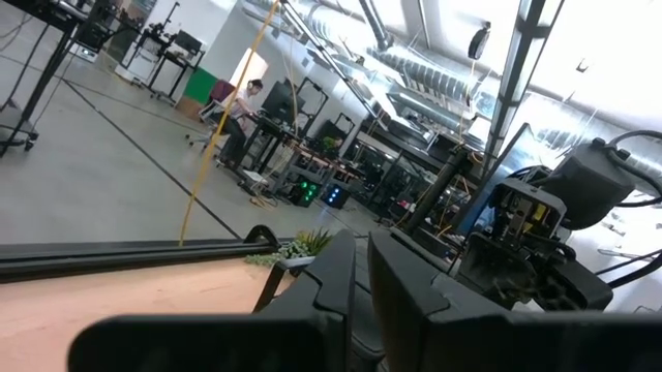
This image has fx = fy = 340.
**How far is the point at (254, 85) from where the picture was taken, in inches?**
Around 198.1 in.

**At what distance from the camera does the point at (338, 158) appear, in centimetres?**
Around 518.4 cm.

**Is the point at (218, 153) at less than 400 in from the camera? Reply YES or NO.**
YES.

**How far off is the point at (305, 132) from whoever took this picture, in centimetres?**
Around 504.5 cm.

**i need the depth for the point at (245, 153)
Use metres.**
Around 4.865 m.

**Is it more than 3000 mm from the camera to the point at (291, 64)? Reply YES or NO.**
YES.

